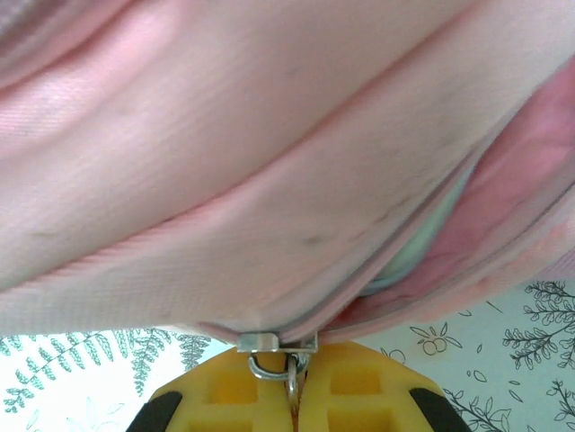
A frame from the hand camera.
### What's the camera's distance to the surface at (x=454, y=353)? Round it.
13 centimeters.

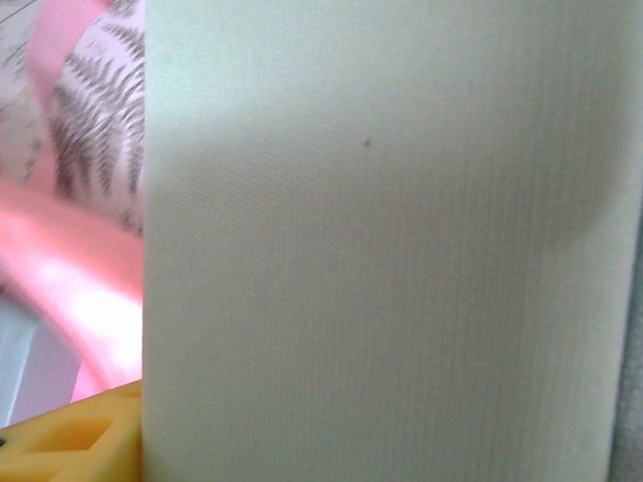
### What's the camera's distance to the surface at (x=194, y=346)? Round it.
6 centimeters.

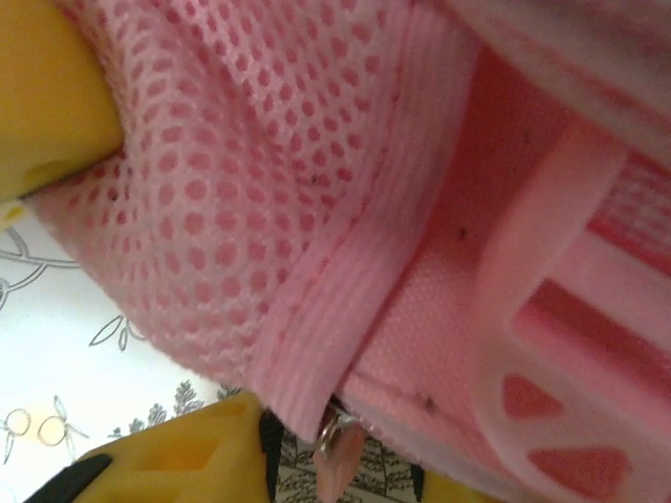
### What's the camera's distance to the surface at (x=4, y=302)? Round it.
10 centimeters.

